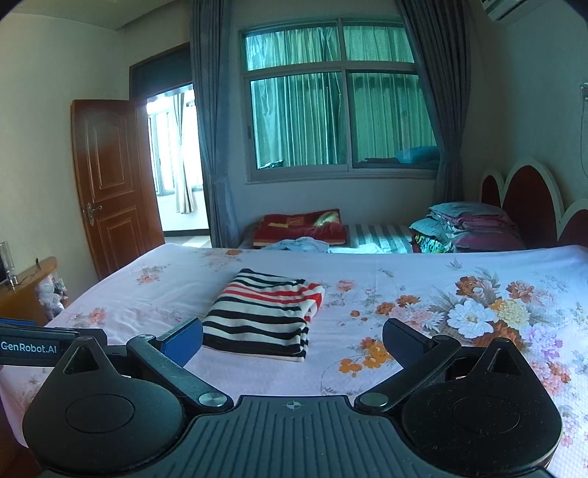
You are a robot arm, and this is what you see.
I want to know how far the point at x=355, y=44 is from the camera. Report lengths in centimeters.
176.4 cm
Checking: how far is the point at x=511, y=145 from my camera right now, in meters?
1.402 m
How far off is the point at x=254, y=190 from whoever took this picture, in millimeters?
2229 mm
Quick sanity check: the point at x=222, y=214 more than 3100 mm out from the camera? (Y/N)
N
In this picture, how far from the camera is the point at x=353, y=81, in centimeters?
196.6 cm
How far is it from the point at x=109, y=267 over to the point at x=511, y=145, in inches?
135.5 in
